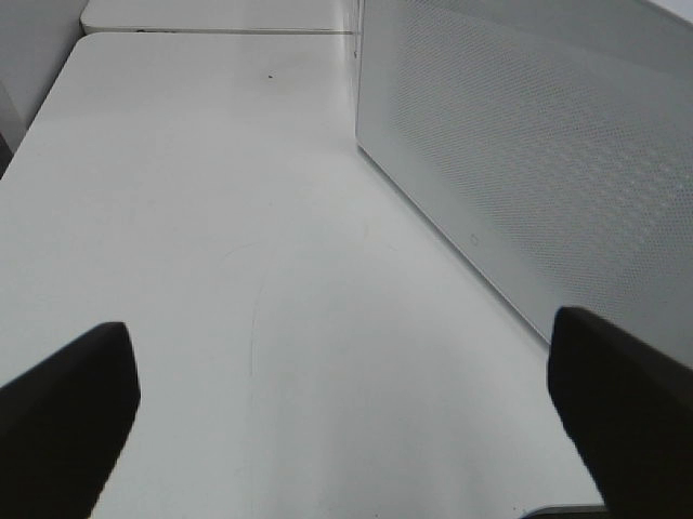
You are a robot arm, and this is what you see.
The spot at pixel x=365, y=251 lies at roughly 46 centimeters from the camera.
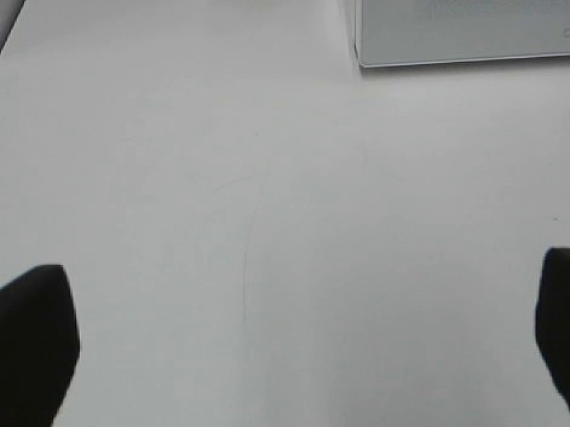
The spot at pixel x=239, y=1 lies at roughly 62 centimeters from the camera.
